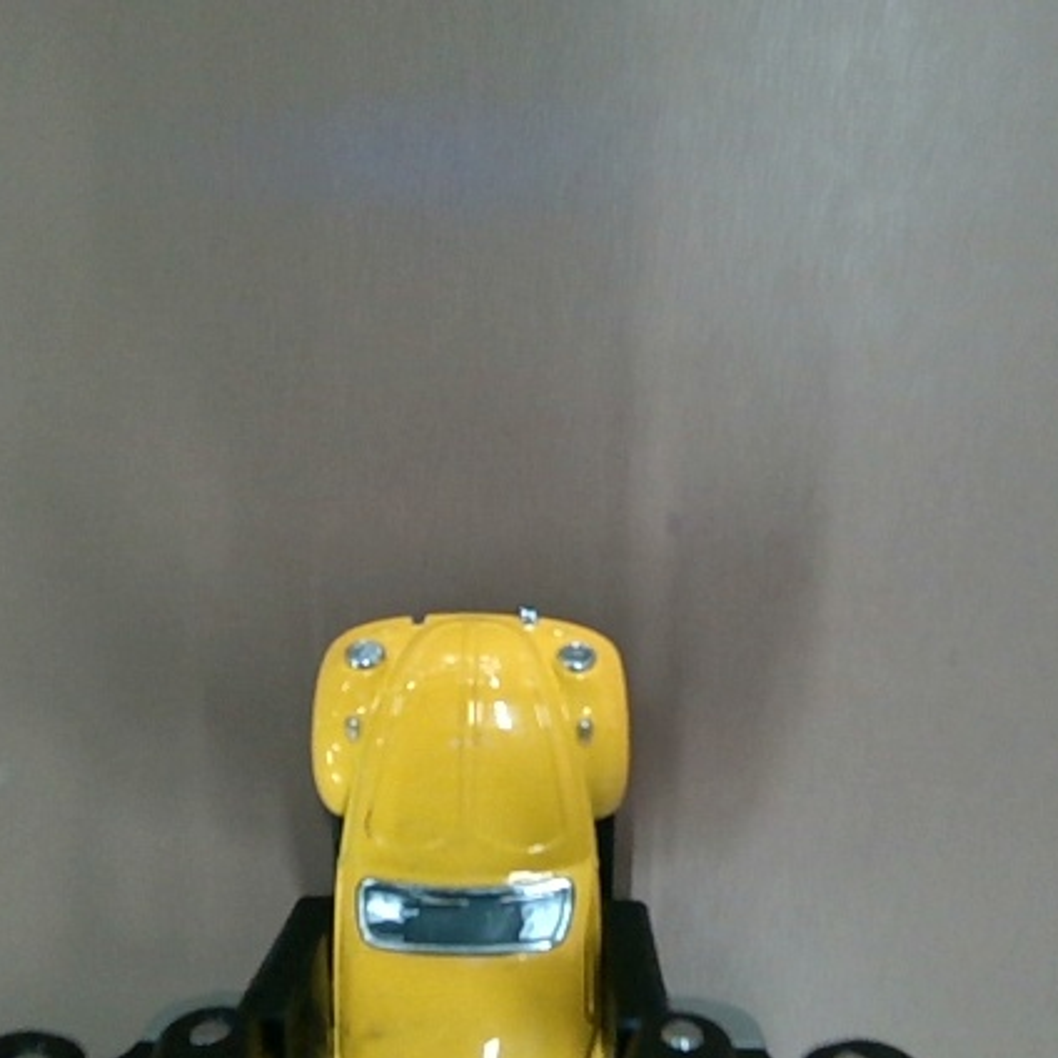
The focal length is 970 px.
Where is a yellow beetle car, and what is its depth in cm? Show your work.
Position in the image: (470, 734)
Edges: (335, 904), (600, 904)
Apparent span = 600 − 335 = 265 px
Physical span ≈ 3.7 cm
Distance from the camera = focal length × physical span / apparent span = 970 × 3.7 / 265 = 13.5 cm
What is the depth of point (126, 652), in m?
0.156
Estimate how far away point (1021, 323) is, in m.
0.141
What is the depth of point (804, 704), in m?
0.151
